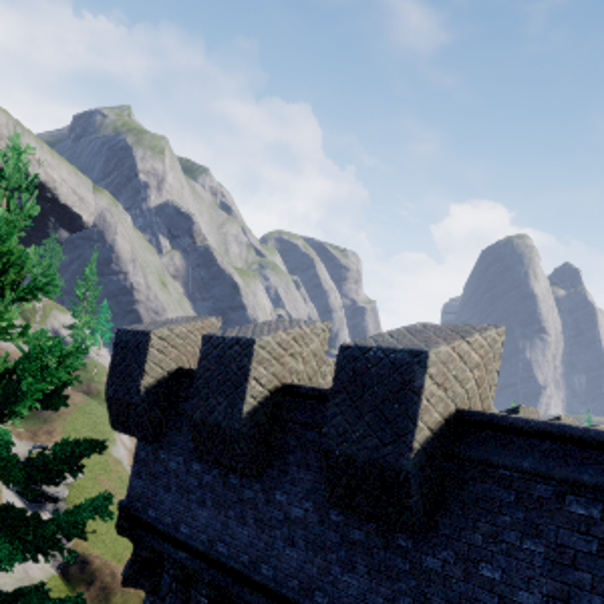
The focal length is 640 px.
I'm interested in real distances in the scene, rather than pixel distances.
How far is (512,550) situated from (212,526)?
16.6ft

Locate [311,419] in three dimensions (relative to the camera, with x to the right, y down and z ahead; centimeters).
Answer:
(14, 149, 794)

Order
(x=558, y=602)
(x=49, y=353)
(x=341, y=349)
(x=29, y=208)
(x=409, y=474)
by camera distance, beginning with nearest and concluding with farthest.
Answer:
(x=558, y=602) → (x=409, y=474) → (x=341, y=349) → (x=49, y=353) → (x=29, y=208)

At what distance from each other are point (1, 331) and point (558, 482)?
8906 millimetres

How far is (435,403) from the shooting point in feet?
20.3

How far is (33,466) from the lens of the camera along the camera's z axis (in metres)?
11.4

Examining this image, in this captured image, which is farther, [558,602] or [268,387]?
[268,387]

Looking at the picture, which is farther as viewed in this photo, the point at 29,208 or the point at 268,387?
the point at 29,208

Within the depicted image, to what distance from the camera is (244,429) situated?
330 inches

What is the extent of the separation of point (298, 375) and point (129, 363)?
3627mm

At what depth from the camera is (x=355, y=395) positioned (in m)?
6.78

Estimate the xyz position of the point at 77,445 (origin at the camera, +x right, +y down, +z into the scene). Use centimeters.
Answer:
(-389, 263, 1181)

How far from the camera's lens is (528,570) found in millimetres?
5233

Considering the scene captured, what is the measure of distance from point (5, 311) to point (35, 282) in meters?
0.67

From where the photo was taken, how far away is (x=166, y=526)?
10.1 metres

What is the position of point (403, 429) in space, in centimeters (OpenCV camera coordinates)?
(101, 127, 613)

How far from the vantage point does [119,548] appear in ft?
188

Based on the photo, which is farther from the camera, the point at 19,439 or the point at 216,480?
the point at 19,439

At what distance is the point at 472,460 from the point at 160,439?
6.45 metres

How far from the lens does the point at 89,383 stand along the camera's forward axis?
8250cm

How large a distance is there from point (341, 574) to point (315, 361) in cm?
309

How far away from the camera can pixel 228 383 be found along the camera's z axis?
8.76 metres

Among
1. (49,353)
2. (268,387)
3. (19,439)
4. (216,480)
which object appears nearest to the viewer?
(268,387)
